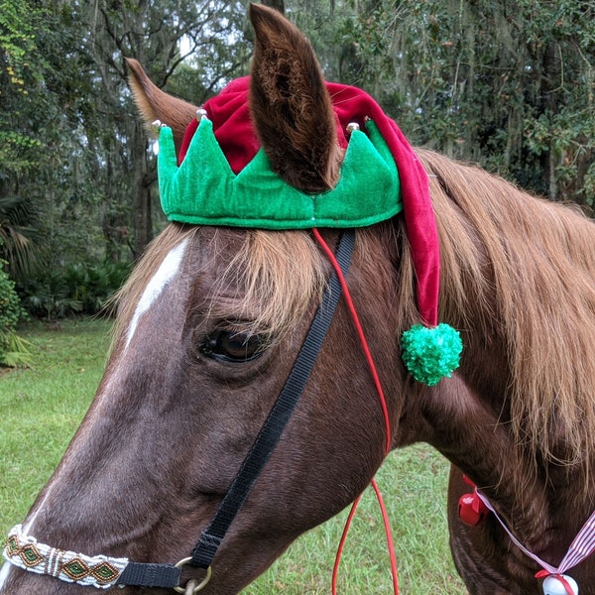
From this vantage point, how far off is the green felt crown seen at (271, 192) in inches? Don't use digits. -> Thirty-three inches
From this vantage point, how far off is the metal halter ring seen at (199, 584) in inches? Don't use digits. -> Thirty-two inches
From this vantage point, how far off is the red bell seen at (472, 510) in inches? Don't use digits. -> Forty-three inches
From this vantage point, how far off is the red velvet hat seen at (416, 207) in inches? Don't use digits. -> Thirty-four inches
From this vantage point, how far off is the elf hat seen at (354, 201) in inches? Don't use digits. -> Thirty-three inches
From this vantage point, how far off is the surface at (430, 330) in inches? Don't use digits. -> Thirty-four inches
Q: distance between the elf hat seen at (354, 201) and the red bell seen at (472, 510) in inches? Don't use digits. -> Eighteen inches
